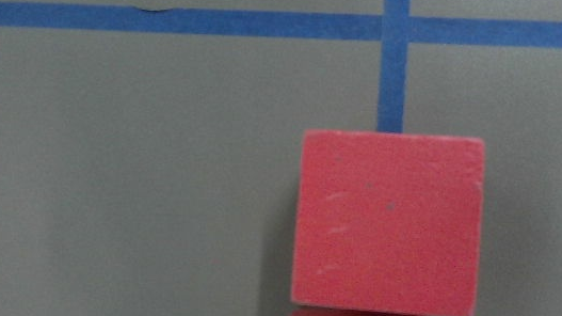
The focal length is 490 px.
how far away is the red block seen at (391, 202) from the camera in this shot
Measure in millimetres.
about 137 mm

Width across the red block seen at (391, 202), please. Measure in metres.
about 0.050 m

